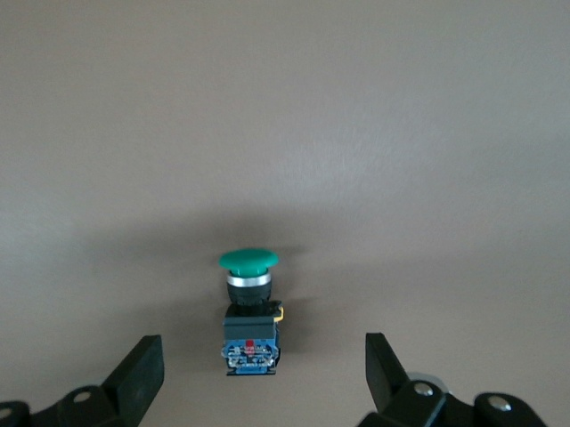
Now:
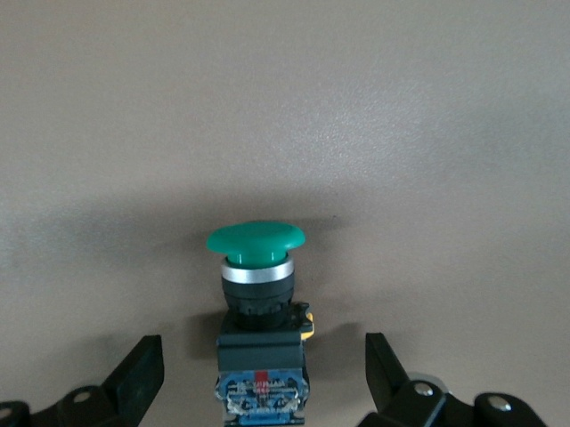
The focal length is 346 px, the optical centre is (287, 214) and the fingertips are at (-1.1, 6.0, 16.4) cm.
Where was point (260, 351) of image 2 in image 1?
[249, 328]
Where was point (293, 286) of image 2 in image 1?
[270, 288]
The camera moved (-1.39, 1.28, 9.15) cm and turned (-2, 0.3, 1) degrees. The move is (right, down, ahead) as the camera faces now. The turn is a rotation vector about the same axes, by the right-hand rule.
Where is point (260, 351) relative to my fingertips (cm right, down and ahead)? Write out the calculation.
Same point in image 1: (249, 328)
Lens distortion: small
Without the rotation = (249, 328) rotated by (2, -0.3, -1) degrees = (249, 315)
Disparity in y = 315 - 351 = -36 px
Pixels from centre = 315 - 214 = 101 px
Depth = (focal length * move down - pixels from centre * move ahead) / disparity = (346 * 1.28 - 101 * 9.15) / (-36) = (442.88 - 924.15) / (-36) = -481.27 / (-36) = 13.4 cm
Right of the camera = (x - centre x) * depth / focal length = (260 - 287) * 13.4 / 346 = -1.0 cm
Down from the camera = (y - centre y) * depth / focal length = (351 - 214) * 13.4 / 346 = 5.3 cm
From the fingertips = (right, down, depth) - fingertips = (-1.0, 5.3, 13.4) - (-1.1, 6.0, 16.4) = (0.1, -0.7, -3.0) cm
Would the fingertips close on that exact spot? maybe
